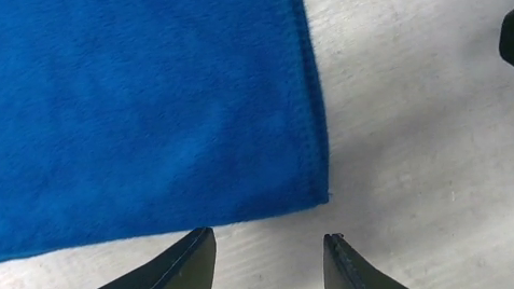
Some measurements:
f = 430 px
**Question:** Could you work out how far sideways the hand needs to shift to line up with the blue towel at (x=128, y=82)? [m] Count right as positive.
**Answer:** -0.057

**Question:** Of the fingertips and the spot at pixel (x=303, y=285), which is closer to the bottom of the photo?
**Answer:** the spot at pixel (x=303, y=285)

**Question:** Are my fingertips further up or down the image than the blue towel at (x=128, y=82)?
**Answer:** down

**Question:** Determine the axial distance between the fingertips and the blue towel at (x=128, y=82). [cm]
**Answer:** 5.9

